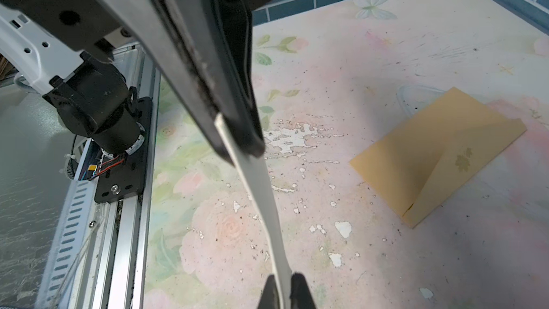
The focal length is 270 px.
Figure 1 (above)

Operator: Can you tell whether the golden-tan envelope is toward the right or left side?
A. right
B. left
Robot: A. right
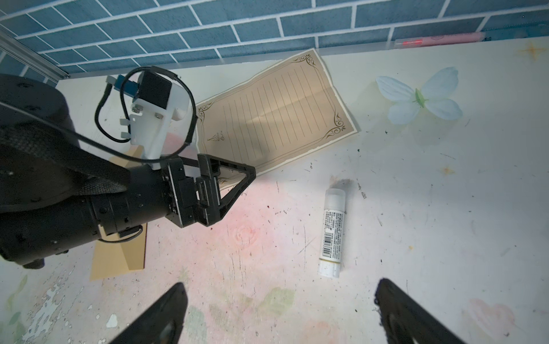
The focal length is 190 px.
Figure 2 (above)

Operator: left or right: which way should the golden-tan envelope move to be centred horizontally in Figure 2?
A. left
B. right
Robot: B. right
